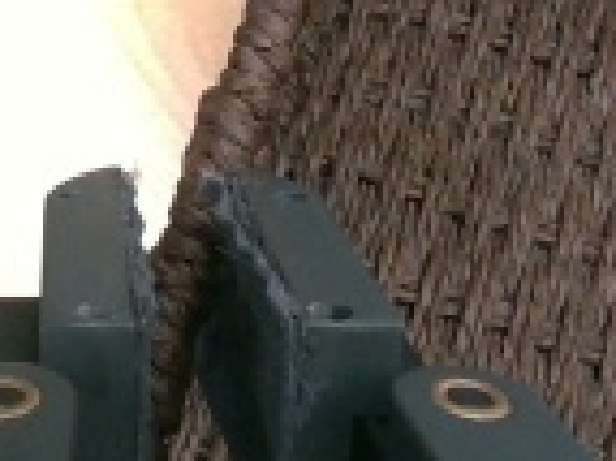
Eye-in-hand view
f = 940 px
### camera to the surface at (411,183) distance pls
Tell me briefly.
Depth: 21.7 centimetres.

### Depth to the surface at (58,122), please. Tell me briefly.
24.2 centimetres, roughly.

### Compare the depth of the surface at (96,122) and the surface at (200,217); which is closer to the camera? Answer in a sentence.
The surface at (200,217) sits closer.

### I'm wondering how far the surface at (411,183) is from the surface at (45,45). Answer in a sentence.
My estimate is 10.7 centimetres.

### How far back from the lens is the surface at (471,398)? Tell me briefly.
Roughly 7.4 centimetres from the viewpoint.

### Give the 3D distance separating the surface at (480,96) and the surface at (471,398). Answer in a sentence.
My estimate is 15.9 centimetres.

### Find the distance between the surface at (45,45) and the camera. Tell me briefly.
Roughly 25.0 centimetres from the viewpoint.

